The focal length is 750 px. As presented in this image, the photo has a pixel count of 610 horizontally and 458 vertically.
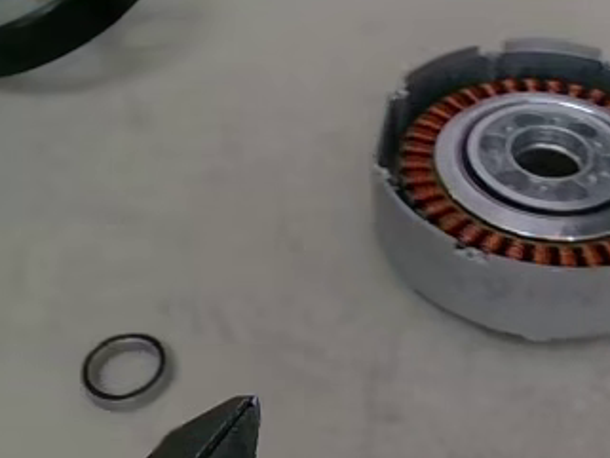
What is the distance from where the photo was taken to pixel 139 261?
19.5cm

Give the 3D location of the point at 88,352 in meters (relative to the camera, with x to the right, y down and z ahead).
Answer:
(-0.049, 0.028, 0.175)

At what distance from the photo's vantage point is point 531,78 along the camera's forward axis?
20.5 centimetres

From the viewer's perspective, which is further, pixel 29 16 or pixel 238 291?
pixel 29 16

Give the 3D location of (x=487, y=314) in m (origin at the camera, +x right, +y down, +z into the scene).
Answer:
(0.040, 0.019, 0.161)

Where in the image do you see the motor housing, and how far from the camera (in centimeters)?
[550,215], 16.5 centimeters

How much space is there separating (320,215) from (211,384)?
0.06m

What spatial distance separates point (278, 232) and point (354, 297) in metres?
0.03

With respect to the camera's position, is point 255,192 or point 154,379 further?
point 255,192

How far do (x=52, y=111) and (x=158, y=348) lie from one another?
0.11m

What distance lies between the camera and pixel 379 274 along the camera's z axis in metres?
0.18

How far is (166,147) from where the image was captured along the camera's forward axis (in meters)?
0.23

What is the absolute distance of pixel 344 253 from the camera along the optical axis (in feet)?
0.62

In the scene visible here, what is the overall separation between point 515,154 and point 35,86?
0.16 m

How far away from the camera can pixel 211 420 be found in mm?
94

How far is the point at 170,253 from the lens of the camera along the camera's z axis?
0.20 m

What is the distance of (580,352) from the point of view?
0.524ft
